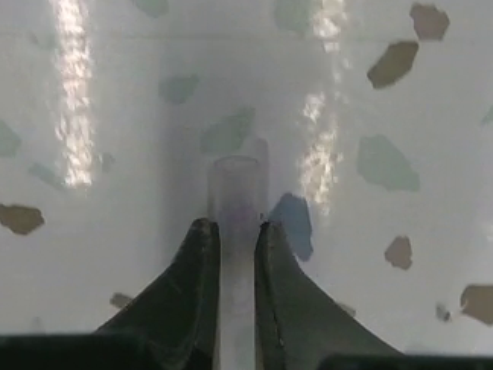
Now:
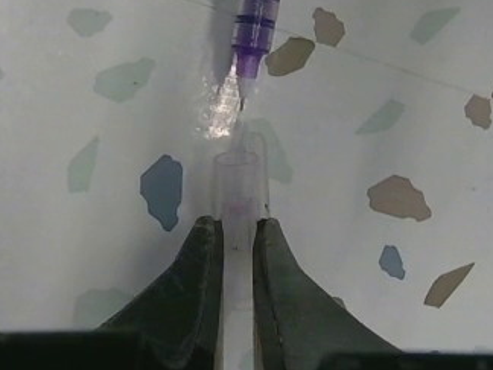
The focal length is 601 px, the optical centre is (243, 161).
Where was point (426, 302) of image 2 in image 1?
out of view
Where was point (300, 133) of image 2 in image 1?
[420, 138]
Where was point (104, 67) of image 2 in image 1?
[205, 128]
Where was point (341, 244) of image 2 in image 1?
[486, 234]
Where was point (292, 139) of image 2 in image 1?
[413, 146]
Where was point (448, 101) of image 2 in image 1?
out of view
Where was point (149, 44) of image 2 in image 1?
[244, 93]
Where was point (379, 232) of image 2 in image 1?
out of view
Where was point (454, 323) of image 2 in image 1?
out of view
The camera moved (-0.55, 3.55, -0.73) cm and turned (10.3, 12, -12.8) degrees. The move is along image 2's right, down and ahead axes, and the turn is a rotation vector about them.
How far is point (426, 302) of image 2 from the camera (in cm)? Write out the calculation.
In image 1: out of view, so can't triangulate
Estimated depth ≈ 18.0 cm
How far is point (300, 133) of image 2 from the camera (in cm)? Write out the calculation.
In image 1: (420, 138)
Lens distortion: small
Without the rotation = (420, 138) rotated by (-10.3, -12, 12.8) degrees = (280, 270)
Shift in y = 270 - 133 = 137 px
Pixels from centre = 270 - 161 = 109 px
Depth = (focal length · move down - pixels from centre · move ahead) / shift = (601 · 3.55 - 109 · (-0.73)) / 137 = (2133.55 - (-79.57)) / 137 = 2213.12 / 137 = 16.2 cm
